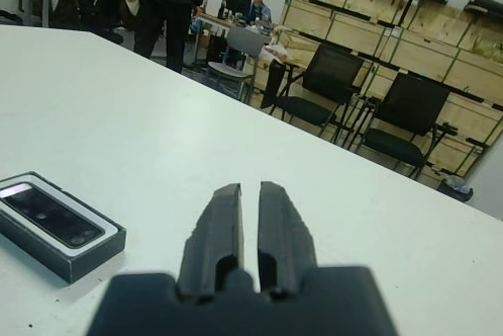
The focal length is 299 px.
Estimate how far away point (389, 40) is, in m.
2.374
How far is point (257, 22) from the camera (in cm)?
341.4
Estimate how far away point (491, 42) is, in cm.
209.8
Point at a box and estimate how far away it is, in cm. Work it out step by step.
Location: (26, 241)
Opposite edges: (25, 251), (67, 193)
Apparent size = √((67 − 25)² + (251 − 193)²) = 72 px
Physical size ≈ 5.5 cm
Depth = focal length × physical size ÷ apparent size = 299 × 5.5 ÷ 72 = 22.8 cm
